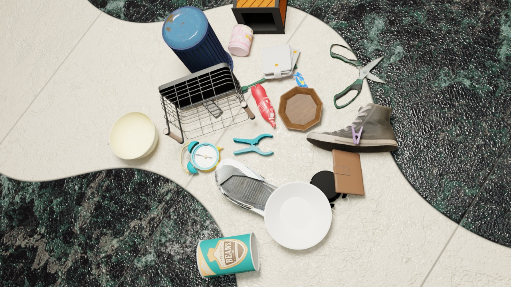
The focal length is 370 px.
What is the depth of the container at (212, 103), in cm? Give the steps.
Edges: (163, 133), (247, 104)
True span parallel to the image plane ≈ 25.2 cm
Span in pixels = sqrt((247 - 163)^2 + (133 - 104)^2) = 89 px
Distance = focal length * true span / span in pixels = 370 * 25.2 / 89 = 104.8 cm
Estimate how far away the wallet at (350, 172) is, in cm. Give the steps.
Edges: (345, 151), (350, 194)
True span parallel to the image plane ≈ 11.5 cm
Span in pixels = sqrt((350 - 345)^2 + (194 - 151)^2) = 43 px
Distance = focal length * true span / span in pixels = 370 * 11.5 / 43 = 99.0 cm
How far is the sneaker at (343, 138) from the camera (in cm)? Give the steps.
Edges: (306, 138), (396, 138)
True span parallel to the image plane ≈ 24.3 cm
Span in pixels = 396 - 306 = 90 px
Distance = focal length * true span / span in pixels = 370 * 24.3 / 90 = 99.9 cm
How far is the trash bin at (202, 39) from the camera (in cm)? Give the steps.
Edges: (192, 6), (232, 70)
True span parallel to the image plane ≈ 21.7 cm
Span in pixels = sqrt((232 - 192)^2 + (70 - 6)^2) = 75 px
Distance = focal length * true span / span in pixels = 370 * 21.7 / 75 = 107.1 cm
